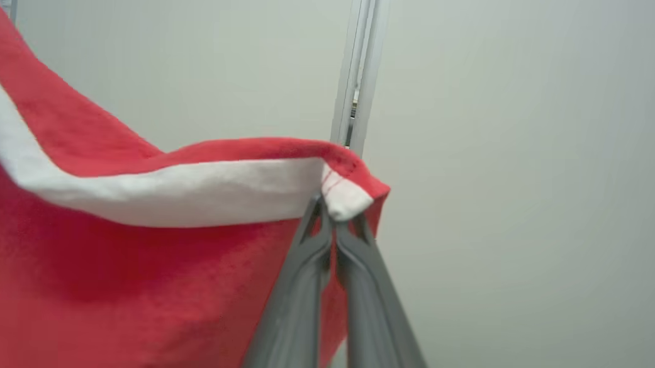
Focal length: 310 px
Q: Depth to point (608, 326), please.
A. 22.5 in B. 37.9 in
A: A.
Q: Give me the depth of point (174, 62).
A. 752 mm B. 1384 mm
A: A.
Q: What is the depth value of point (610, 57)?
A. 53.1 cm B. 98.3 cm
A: A.
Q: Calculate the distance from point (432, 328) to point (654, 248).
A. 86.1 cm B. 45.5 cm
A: B.
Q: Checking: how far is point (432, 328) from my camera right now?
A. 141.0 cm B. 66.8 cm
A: B.
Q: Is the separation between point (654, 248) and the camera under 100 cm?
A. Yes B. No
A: A.
